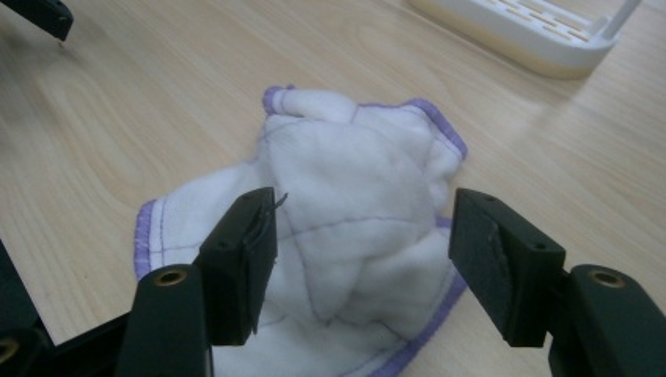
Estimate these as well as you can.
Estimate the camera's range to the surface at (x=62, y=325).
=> It's about 5.6 in away.
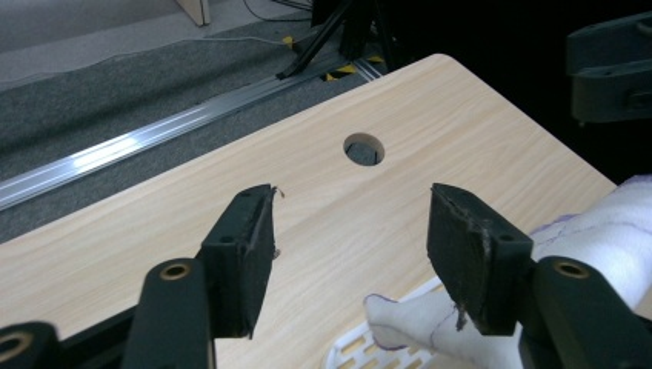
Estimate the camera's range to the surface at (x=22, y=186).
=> It's about 36.3 in away.
